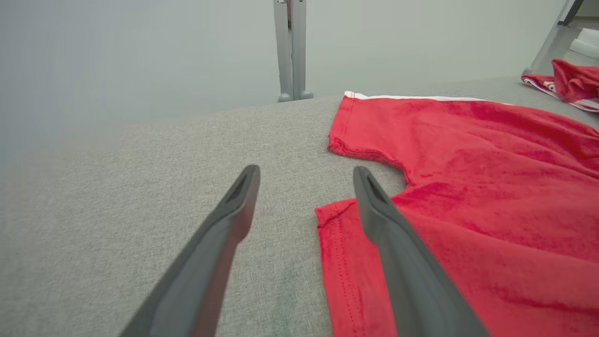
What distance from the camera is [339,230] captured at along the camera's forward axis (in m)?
0.168

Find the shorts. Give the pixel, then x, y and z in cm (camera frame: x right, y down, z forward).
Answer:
(468, 187), at (14.8, 2.3, 19.6)

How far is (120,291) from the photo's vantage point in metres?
0.150

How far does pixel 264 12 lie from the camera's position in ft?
1.746

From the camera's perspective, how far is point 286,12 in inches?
21.49

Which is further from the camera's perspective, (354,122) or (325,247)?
(354,122)

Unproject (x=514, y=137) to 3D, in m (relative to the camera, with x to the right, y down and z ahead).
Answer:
(0.237, -0.026, 0.243)

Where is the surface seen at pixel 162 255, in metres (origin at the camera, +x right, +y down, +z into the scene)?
(-0.103, 0.071, 0.168)

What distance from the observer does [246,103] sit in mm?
661

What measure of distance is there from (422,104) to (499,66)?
84.5cm

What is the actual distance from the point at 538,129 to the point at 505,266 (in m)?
0.207

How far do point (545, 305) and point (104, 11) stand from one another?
758 millimetres

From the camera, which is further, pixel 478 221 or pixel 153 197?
pixel 153 197

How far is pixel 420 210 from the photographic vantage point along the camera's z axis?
0.588 feet

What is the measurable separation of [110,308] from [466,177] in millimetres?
293

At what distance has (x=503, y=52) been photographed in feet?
2.626

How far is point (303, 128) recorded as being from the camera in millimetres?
292

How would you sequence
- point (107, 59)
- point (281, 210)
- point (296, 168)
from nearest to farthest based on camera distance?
point (281, 210) → point (296, 168) → point (107, 59)
